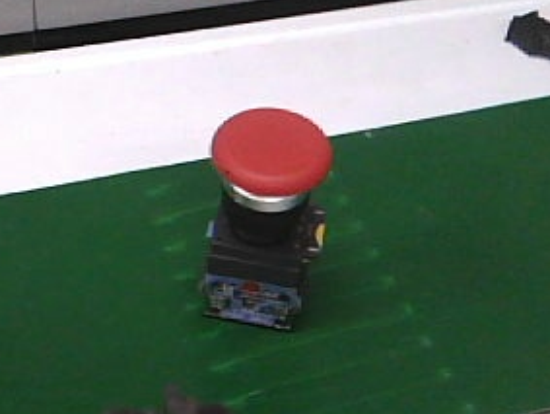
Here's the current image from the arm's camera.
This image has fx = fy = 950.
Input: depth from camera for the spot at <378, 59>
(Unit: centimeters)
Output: It's roughly 57.7 cm from the lens.
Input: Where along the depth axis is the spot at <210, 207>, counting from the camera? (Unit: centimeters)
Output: Roughly 38.3 cm.
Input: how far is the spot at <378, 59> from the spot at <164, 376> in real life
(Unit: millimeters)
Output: They're about 307 mm apart.
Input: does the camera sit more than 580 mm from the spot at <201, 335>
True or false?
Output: False.
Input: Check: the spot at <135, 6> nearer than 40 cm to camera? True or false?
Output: False.
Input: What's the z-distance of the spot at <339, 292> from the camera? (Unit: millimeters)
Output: Somewhere near 357 mm.
